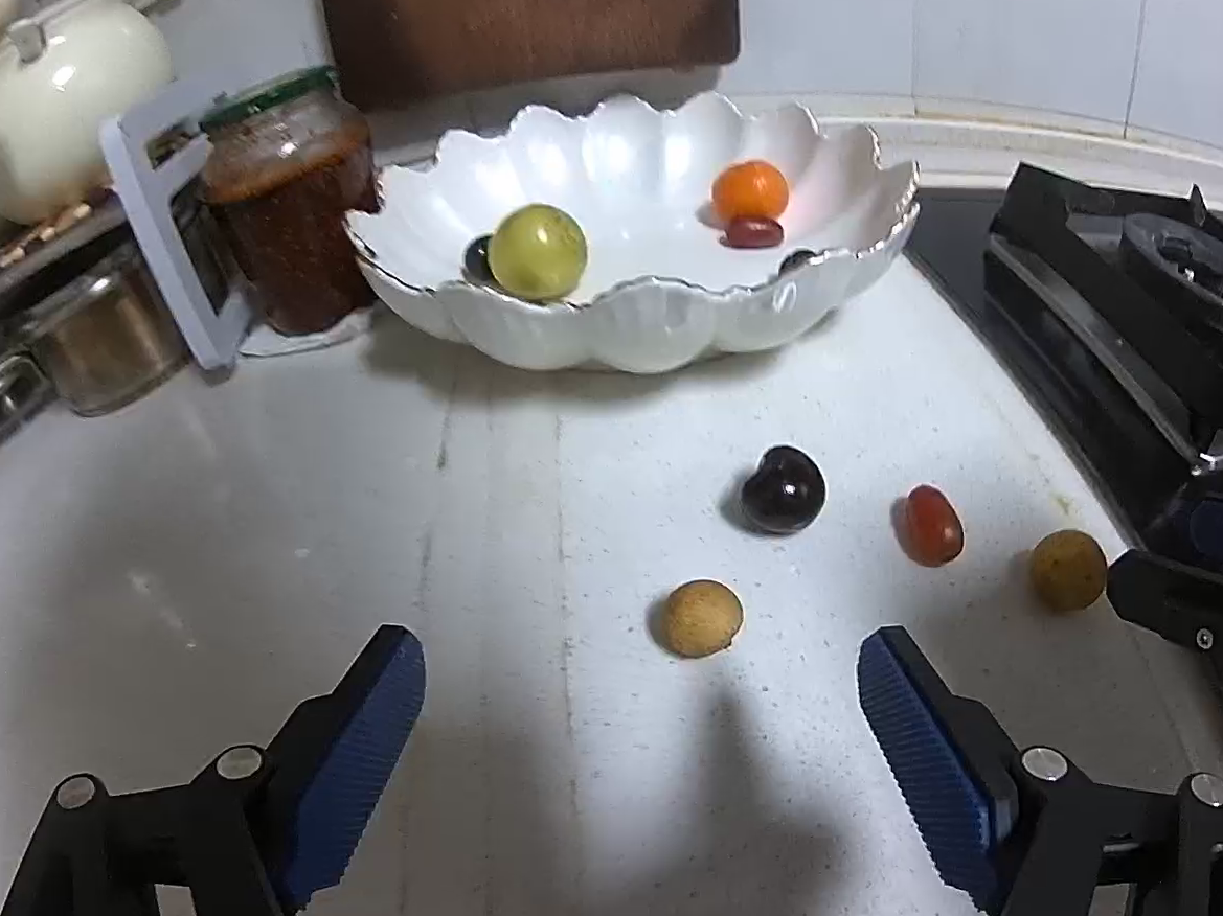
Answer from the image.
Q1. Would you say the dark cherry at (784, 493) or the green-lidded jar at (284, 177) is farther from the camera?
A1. It's the green-lidded jar.

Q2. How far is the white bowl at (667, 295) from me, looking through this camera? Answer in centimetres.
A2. Approximately 19.9 centimetres.

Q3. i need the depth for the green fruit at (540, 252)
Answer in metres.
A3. 0.288 metres.

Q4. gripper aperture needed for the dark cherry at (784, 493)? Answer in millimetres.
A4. 25 millimetres

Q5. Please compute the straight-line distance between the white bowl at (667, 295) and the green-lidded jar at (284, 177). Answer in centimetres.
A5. That's roughly 21.9 centimetres.

